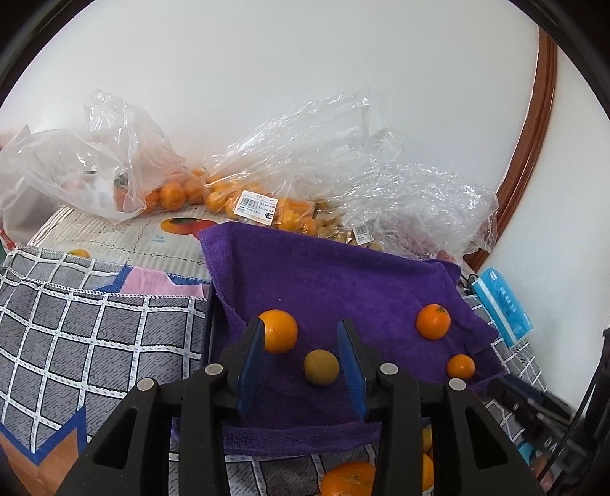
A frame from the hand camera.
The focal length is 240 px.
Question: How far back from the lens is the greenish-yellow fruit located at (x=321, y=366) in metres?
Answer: 0.156 metres

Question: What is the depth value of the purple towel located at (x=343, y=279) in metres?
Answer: 0.280 metres

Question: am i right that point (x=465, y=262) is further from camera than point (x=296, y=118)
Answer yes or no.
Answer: Yes

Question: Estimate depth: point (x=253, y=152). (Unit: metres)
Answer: 0.290 metres

